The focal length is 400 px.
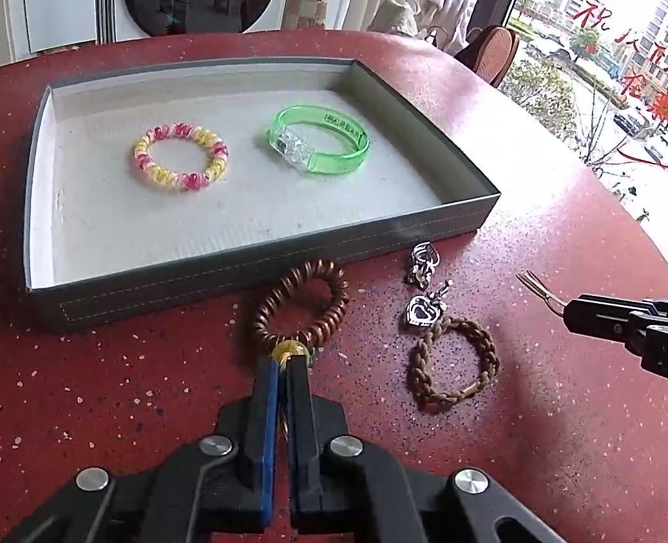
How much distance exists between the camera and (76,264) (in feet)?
0.59

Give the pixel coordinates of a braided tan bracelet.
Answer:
(455, 363)

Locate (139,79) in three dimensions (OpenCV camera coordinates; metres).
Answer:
(-0.152, -0.156, 0.265)

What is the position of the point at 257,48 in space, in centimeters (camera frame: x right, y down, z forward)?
(-8.3, -26.2, 40.9)

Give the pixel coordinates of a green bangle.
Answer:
(321, 140)

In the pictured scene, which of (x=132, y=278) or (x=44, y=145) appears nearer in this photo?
(x=132, y=278)

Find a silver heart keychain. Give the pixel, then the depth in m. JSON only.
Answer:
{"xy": [422, 292], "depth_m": 0.232}

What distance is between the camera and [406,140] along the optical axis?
0.33 meters

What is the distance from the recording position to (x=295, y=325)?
0.20 metres

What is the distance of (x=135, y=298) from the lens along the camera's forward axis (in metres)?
0.16

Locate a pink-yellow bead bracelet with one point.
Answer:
[181, 157]

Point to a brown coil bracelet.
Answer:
(302,298)

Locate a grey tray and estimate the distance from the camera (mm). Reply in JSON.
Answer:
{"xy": [215, 276], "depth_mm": 177}

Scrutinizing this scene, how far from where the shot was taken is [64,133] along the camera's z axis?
0.24m

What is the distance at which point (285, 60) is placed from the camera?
0.32 metres

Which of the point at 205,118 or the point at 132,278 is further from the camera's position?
the point at 205,118

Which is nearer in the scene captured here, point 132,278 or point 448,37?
point 132,278

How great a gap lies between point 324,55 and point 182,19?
0.88 m

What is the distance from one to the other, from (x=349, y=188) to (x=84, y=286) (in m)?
0.18

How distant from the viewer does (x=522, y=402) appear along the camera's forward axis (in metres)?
0.20

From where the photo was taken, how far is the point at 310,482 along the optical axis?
2.72 inches

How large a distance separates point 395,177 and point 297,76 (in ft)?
0.47

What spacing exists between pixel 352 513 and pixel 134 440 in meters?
0.12
